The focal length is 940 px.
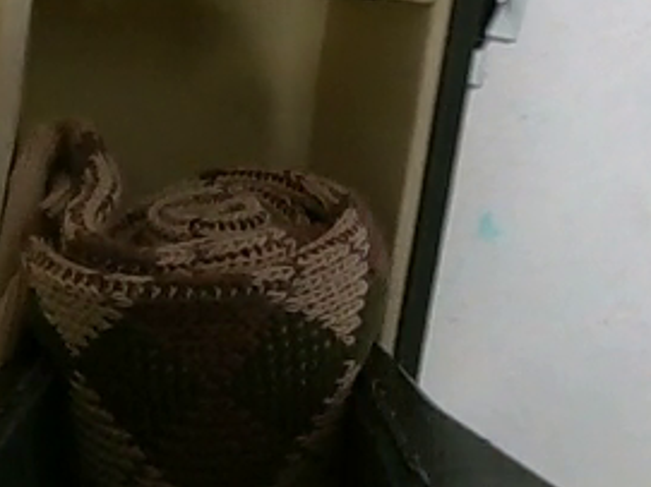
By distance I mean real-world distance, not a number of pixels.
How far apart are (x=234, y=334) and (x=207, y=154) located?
0.073 meters

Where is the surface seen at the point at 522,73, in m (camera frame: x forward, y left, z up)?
(0.201, -0.041, 0.036)

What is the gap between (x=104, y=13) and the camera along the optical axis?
0.539 ft

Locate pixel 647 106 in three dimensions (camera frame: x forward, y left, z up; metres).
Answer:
(0.214, -0.071, 0.030)

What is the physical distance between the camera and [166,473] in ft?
0.378

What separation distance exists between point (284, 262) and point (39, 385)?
0.033 m

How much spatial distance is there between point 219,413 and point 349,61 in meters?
0.076

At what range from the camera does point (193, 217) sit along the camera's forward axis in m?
0.123

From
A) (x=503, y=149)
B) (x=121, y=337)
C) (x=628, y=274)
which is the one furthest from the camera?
(x=628, y=274)

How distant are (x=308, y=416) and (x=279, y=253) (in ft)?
0.068

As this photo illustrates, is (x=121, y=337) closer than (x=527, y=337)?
Yes

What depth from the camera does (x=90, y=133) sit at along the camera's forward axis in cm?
13.7

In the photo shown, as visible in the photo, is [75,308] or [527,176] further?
[527,176]

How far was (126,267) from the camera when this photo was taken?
0.113 m

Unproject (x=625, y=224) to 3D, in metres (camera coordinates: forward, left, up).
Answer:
(0.221, -0.068, 0.004)

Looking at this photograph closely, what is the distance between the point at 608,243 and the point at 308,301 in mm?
127

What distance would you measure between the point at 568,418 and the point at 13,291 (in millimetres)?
153

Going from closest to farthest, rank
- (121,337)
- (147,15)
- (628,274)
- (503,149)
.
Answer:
1. (121,337)
2. (147,15)
3. (503,149)
4. (628,274)

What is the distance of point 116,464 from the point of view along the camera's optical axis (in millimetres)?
116

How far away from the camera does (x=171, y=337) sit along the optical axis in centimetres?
10.9

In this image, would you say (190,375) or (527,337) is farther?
(527,337)

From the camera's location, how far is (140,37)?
0.167 meters

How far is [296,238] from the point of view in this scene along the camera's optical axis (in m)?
0.119
